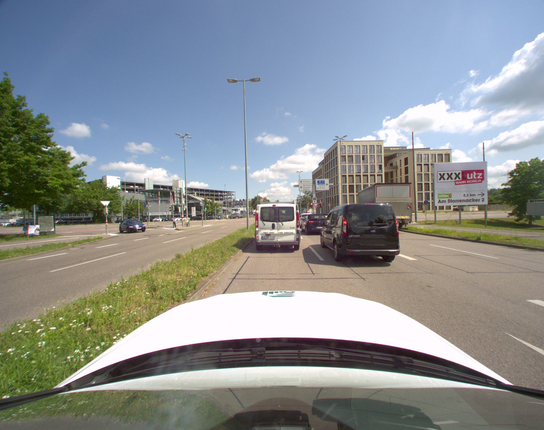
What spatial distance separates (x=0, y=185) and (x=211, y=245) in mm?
26719

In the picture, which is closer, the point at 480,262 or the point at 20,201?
the point at 480,262

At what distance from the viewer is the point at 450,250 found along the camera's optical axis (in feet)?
26.0

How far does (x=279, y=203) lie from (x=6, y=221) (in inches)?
4629

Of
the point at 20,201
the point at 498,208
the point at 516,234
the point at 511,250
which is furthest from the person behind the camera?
the point at 498,208

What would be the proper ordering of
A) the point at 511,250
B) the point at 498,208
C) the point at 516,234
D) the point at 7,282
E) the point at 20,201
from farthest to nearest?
the point at 498,208 → the point at 20,201 → the point at 516,234 → the point at 511,250 → the point at 7,282

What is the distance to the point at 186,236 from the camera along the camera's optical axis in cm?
1577

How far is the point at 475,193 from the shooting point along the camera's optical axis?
2010 centimetres

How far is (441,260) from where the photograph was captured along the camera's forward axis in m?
6.39

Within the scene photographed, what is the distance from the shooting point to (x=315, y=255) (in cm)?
745

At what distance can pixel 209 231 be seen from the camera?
20.4 m

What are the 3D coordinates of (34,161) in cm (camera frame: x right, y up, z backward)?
(-2318, 496, -1957)

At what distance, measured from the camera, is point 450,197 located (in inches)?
795

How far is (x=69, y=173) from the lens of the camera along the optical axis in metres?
22.4

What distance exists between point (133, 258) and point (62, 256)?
4.41 metres

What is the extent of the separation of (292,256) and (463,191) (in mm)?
22320

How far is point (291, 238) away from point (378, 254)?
3.13m

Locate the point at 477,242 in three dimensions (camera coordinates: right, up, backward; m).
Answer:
(9.95, -1.39, -10.01)

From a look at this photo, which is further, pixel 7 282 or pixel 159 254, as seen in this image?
pixel 159 254

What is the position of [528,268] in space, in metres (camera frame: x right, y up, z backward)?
(6.67, -1.43, -5.36)

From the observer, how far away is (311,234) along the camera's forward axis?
15.1 meters

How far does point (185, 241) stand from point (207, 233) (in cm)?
524
